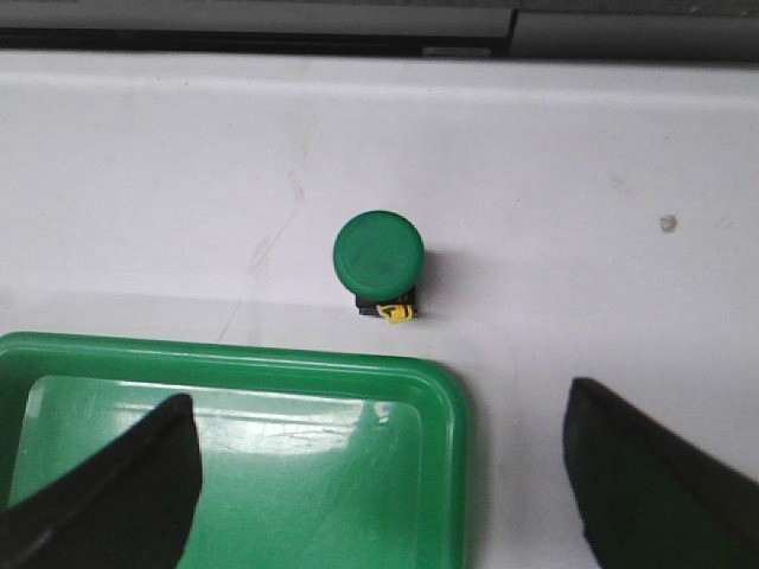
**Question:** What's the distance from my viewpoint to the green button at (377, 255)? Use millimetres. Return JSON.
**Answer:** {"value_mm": 239}

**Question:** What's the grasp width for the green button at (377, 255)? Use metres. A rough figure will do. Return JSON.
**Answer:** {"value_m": 0.04}

